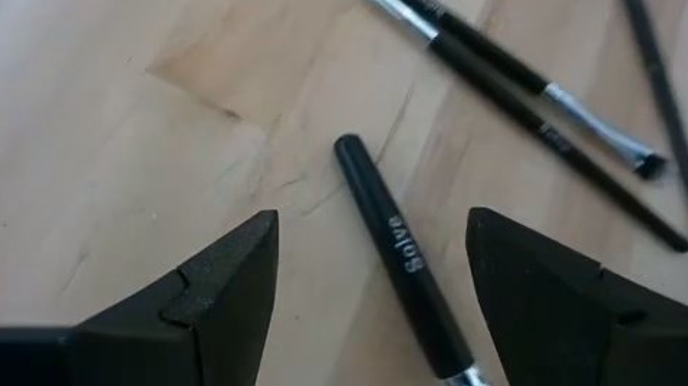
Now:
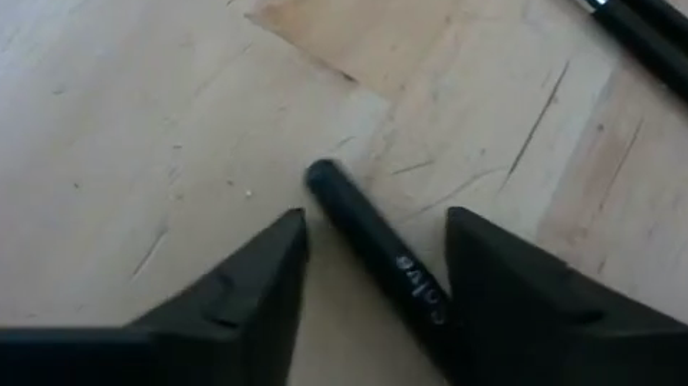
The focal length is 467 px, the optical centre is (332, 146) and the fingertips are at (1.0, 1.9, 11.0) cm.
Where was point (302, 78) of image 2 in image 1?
[194, 118]
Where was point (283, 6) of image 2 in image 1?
[176, 60]
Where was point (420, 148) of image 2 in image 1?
[293, 167]
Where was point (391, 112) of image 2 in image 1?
[269, 140]
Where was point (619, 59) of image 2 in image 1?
[452, 81]
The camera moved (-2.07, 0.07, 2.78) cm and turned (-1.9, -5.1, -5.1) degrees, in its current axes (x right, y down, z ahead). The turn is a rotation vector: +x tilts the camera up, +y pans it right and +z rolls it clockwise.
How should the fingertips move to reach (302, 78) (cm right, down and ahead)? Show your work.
Match in image 1: (194, 118)
Lens distortion: small
Corrected for the turn = (194, 118) rotated by (1.9, 5.1, 5.1) degrees = (241, 93)
Shift in x = 241 - 302 = -61 px
Pixels from centre = 241 - 332 = -91 px
Depth = (focal length * move right - pixels from centre * move ahead) / shift = (467 * (-2.07) - (-91) * 2.78) / (-61) = (-966.69 - (-252.98)) / (-61) = -713.71 / (-61) = 11.7 cm
Right of the camera = (x - centre x) * depth / focal length = (302 - 332) * 11.7 / 467 = -0.8 cm
Down from the camera = (y - centre y) * depth / focal length = (78 - 146) * 11.7 / 467 = -1.7 cm
From the fingertips = (right, down, depth) - fingertips = (-0.8, -1.7, 11.7) - (1.0, 1.9, 11.0) = (-1.8, -3.6, 0.7) cm
Would the fingertips close on that exact spot? no
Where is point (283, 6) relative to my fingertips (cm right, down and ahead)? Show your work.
Match in image 1: (176, 60)
Lens distortion: small
Corrected for the turn = (176, 60) rotated by (1.9, 5.1, 5.1) degrees = (229, 35)
Shift in x = 229 - 283 = -54 px
Pixels from centre = 229 - 332 = -103 px
Depth = (focal length * move right - pixels from centre * move ahead) / shift = (467 * (-2.07) - (-103) * 2.78) / (-54) = (-966.69 - (-286.34)) / (-54) = -680.35 / (-54) = 12.6 cm
Right of the camera = (x - centre x) * depth / focal length = (283 - 332) * 12.6 / 467 = -1.3 cm
Down from the camera = (y - centre y) * depth / focal length = (6 - 146) * 12.6 / 467 = -3.8 cm
From the fingertips = (right, down, depth) - fingertips = (-1.3, -3.8, 12.6) - (1.0, 1.9, 11.0) = (-2.3, -5.7, 1.6) cm
Would the fingertips close on that exact spot? no
